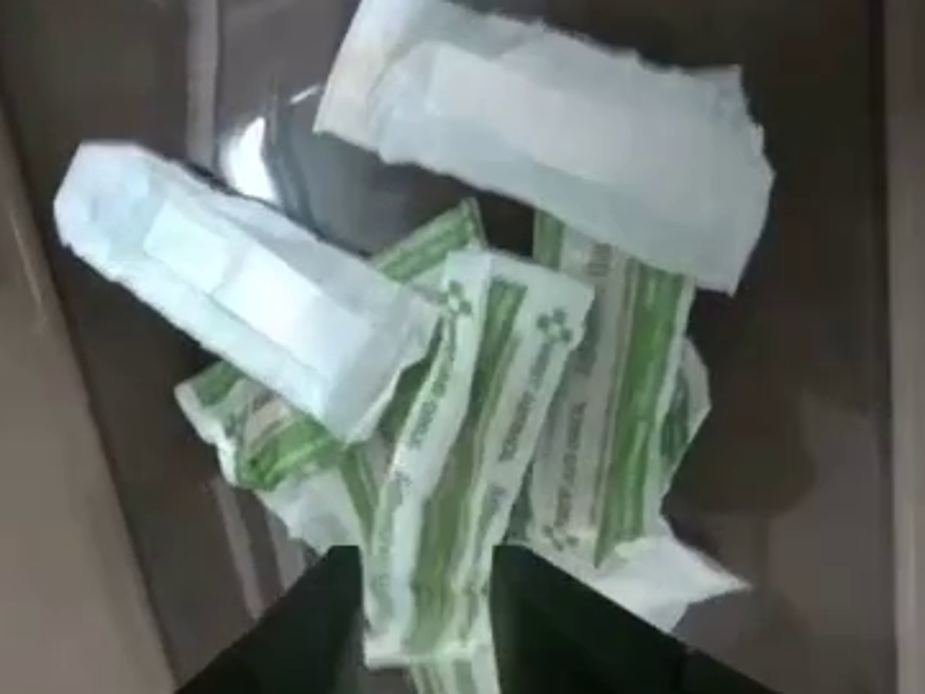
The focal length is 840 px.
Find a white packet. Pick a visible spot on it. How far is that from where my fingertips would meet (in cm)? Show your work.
Where the fingertips would meet: pixel (445, 591), depth ≈ 10.9 cm
White packet: pixel (285, 303), depth ≈ 11.3 cm
Ahead = object depth − fingertip depth = 11.3 − 10.9 = 0.4 cm
Right of the fingertips ≈ -2.1 cm
Down from the fingertips ≈ -3.8 cm
Straight-line distance = √(ahead² + right² + down²) = √(0.4² + (-2.1)² + (-3.8)²) = 4.4 cm
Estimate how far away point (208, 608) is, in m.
0.14
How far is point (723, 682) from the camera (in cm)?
7.0
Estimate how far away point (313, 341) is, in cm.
11.3
